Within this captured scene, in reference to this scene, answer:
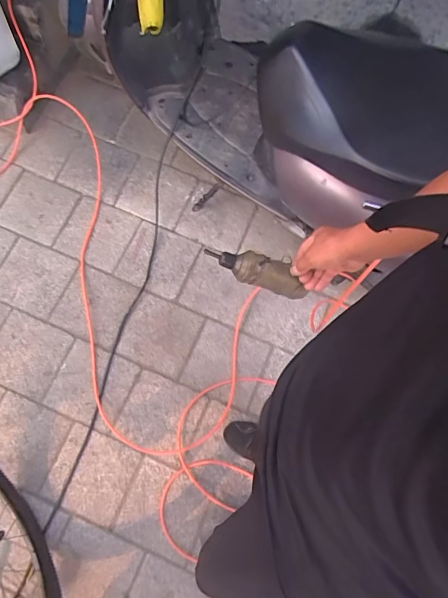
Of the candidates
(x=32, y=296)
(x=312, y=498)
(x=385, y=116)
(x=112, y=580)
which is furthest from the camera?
(x=32, y=296)

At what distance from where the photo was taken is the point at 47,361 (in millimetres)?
1285

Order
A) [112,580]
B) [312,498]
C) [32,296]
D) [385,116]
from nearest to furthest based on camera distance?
1. [312,498]
2. [385,116]
3. [112,580]
4. [32,296]

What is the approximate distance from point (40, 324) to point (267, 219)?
2.924ft

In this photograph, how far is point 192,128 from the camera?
134.6 centimetres

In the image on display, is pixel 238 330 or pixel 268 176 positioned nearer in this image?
pixel 268 176

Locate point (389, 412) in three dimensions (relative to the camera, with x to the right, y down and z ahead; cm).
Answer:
(9.9, 6.9, 24.9)

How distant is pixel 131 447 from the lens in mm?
1228

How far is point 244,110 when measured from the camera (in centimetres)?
133.1

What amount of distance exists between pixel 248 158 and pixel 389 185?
56.2 centimetres

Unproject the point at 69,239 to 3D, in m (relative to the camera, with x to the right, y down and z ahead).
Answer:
(-0.558, -0.213, 1.432)

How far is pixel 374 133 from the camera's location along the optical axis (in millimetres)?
908

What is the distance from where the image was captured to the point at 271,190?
1.267 m

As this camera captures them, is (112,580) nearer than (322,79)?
No

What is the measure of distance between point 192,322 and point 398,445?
1175 millimetres

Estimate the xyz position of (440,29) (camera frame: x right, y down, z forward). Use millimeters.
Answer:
(701, -875, 1466)

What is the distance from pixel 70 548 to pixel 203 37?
161.7 centimetres

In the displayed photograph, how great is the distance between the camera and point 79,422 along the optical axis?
123.8 cm

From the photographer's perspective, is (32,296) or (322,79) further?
(32,296)

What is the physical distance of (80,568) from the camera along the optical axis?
1.085 meters

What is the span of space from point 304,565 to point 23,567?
1.013 meters

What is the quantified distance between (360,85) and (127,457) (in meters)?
1.157

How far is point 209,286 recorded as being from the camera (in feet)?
4.765
